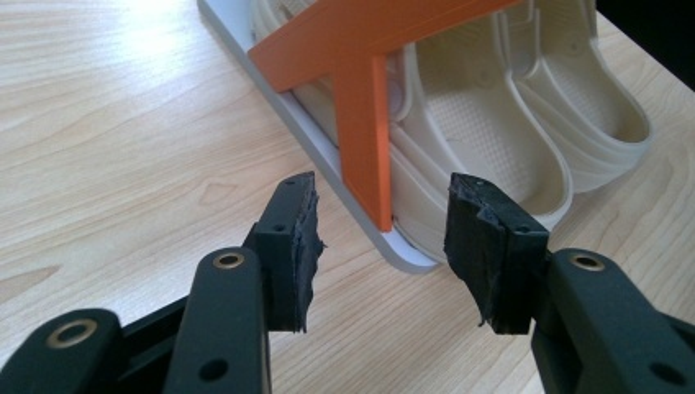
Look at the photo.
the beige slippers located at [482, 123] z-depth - 8 in
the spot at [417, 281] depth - 8 in
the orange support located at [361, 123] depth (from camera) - 7 in
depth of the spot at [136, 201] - 7 in
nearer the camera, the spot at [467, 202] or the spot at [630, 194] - the spot at [467, 202]
